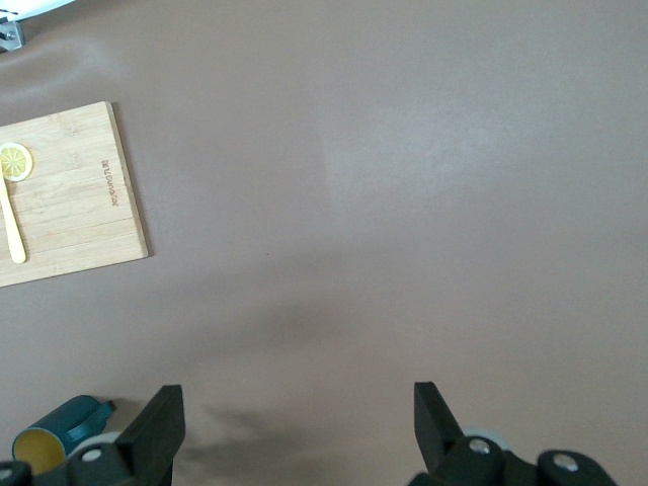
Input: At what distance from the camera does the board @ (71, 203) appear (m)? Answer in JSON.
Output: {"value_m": 0.592}
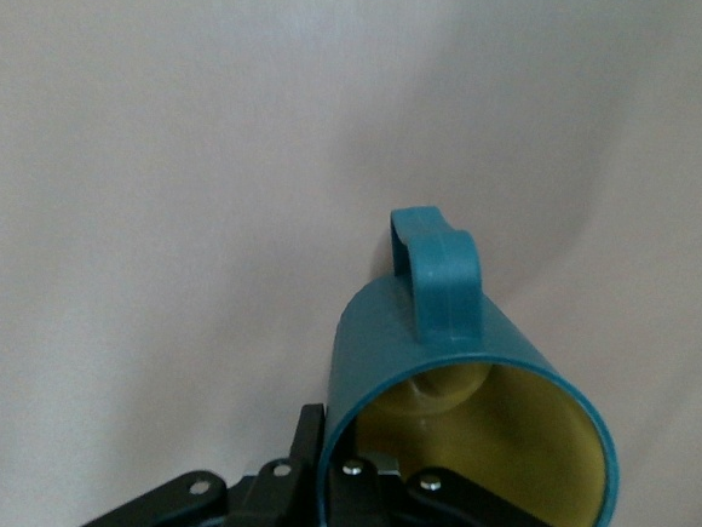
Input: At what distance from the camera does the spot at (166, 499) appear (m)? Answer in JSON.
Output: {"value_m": 0.106}
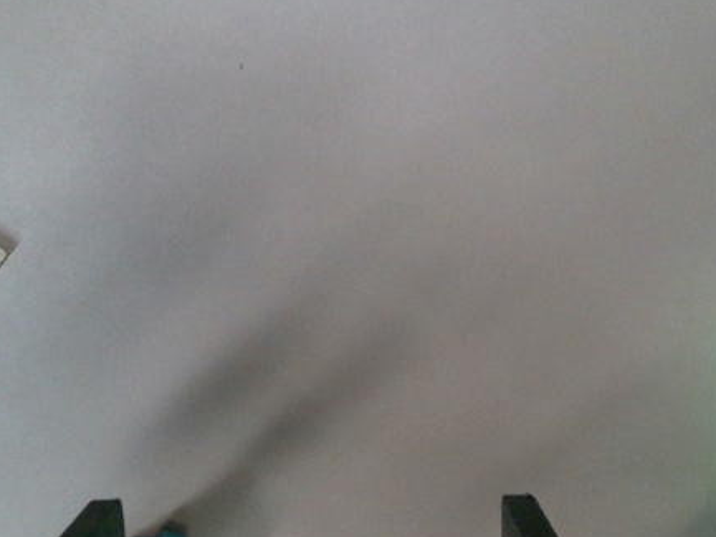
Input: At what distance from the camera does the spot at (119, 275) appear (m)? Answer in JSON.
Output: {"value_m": 0.416}
